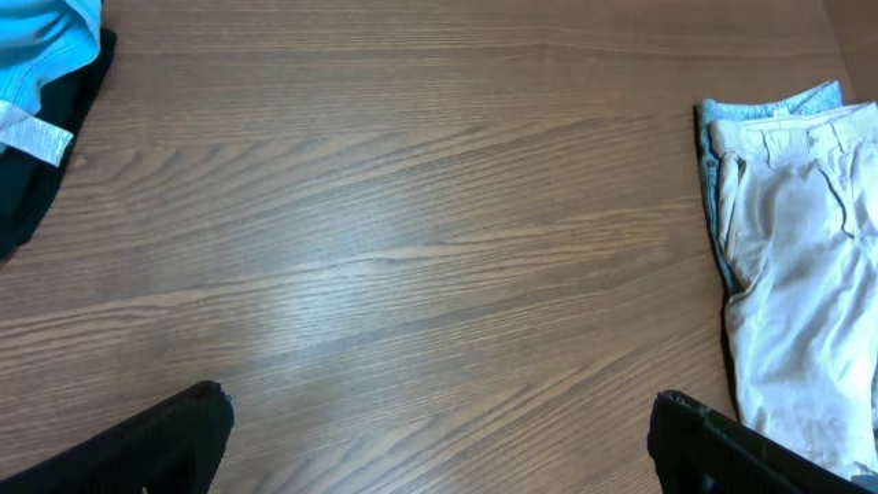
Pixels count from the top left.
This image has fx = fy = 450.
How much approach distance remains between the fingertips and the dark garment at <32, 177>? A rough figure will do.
23 cm
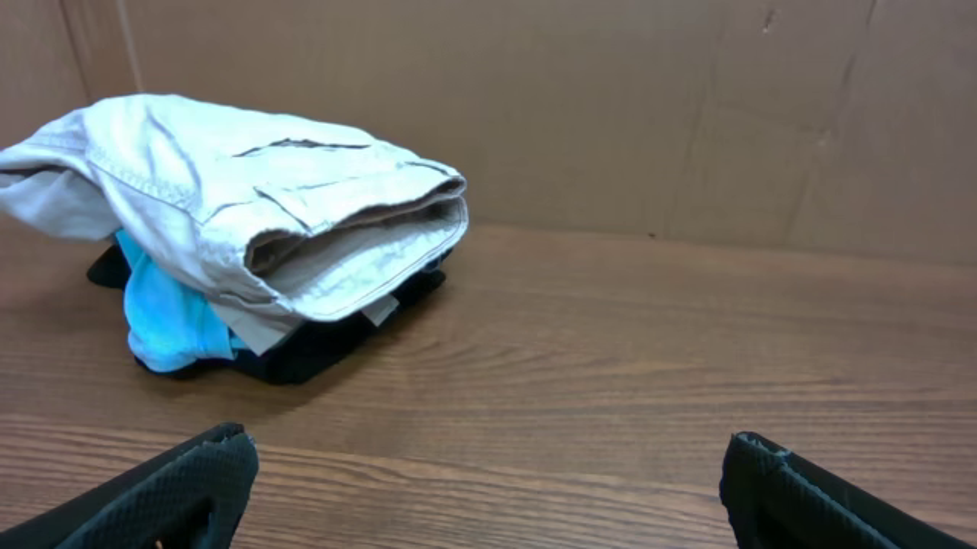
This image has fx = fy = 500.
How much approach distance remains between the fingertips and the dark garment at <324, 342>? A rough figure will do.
23 cm
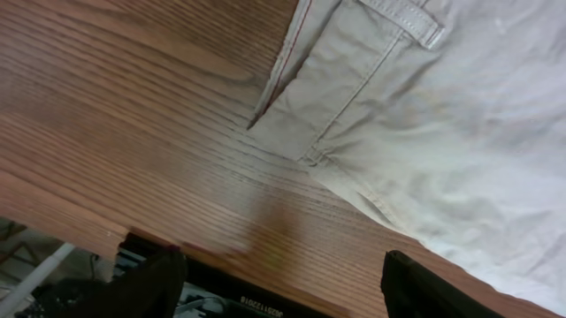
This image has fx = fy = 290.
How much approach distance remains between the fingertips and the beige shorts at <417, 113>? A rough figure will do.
11 cm
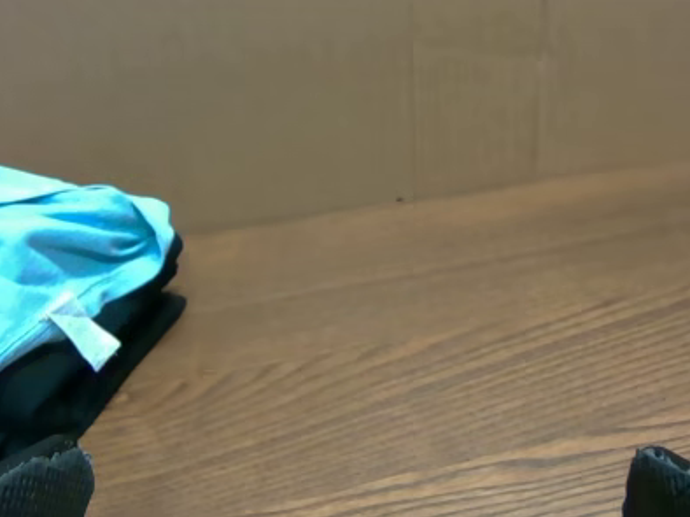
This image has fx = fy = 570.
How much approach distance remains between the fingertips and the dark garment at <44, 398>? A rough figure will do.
19 cm
